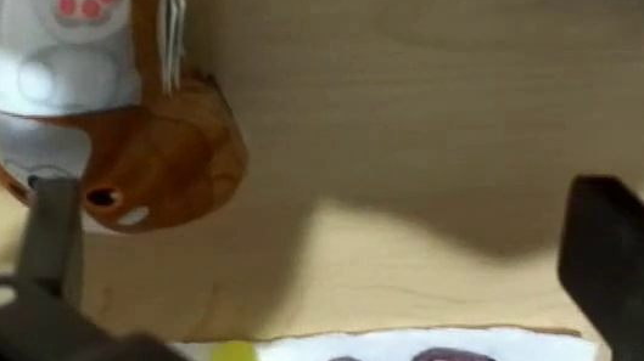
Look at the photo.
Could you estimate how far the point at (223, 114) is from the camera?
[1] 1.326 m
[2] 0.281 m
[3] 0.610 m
2
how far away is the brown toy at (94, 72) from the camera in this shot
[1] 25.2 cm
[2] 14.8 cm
1
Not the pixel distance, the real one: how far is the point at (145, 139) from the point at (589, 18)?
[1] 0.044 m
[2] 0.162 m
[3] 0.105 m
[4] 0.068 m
2
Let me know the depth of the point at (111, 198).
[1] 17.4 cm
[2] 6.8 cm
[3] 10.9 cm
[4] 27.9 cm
4
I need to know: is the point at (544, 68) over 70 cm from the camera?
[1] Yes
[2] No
2
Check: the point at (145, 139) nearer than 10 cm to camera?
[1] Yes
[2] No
2
